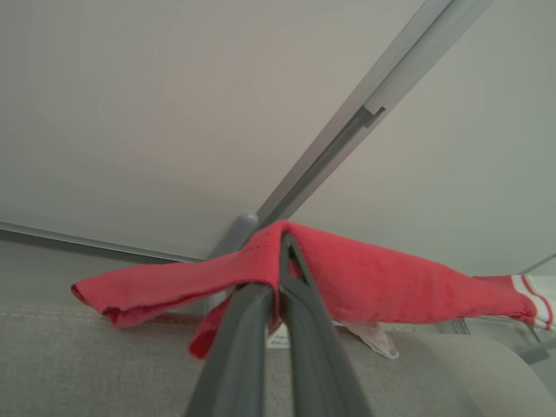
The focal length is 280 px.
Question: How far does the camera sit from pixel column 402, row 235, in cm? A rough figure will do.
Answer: 65 centimetres

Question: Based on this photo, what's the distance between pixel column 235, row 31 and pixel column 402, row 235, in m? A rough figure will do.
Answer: 0.54 metres

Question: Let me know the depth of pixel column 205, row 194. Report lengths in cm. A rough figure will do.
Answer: 44 centimetres

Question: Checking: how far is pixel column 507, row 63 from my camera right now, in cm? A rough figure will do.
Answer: 40 centimetres

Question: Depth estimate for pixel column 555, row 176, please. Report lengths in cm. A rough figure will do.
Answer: 62 centimetres

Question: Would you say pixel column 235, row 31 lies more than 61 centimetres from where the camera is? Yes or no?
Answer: no

